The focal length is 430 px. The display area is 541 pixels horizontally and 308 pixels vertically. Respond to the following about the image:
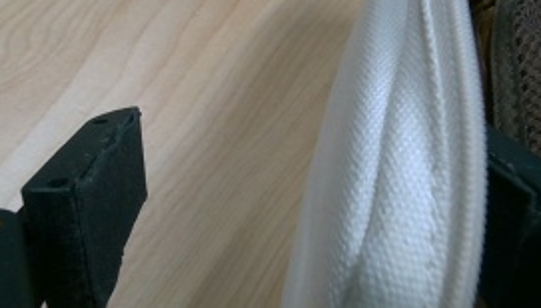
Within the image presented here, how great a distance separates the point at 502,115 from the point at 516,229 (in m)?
0.090

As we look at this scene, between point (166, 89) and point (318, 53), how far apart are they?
0.083 m

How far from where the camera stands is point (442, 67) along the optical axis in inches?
2.69

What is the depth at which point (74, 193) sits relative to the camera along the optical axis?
2.80 inches

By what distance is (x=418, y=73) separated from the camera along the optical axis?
7.0 centimetres

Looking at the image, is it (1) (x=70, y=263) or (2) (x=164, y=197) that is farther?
(2) (x=164, y=197)

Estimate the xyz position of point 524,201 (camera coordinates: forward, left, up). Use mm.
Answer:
(73, -42, -8)

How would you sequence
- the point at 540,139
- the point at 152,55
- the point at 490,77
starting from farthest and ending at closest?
the point at 152,55, the point at 490,77, the point at 540,139

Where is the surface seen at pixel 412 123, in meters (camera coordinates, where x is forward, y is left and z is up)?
(0.066, -0.021, 0.005)

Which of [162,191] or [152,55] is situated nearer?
[162,191]

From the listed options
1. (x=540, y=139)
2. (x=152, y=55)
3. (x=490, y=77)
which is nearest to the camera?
(x=540, y=139)

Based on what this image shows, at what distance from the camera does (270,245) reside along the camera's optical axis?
0.157 meters

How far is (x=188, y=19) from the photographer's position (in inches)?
8.29

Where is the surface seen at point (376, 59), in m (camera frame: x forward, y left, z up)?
(0.074, -0.018, 0.016)

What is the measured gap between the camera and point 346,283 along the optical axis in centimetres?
6.1

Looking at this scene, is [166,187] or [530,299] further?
[166,187]

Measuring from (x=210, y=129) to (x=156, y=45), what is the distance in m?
0.051

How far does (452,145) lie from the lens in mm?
62

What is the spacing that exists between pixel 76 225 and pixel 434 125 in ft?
0.195

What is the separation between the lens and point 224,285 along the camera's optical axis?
0.144 m

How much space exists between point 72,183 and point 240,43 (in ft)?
0.500

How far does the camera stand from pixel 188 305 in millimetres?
138

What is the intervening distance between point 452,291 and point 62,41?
0.181 metres
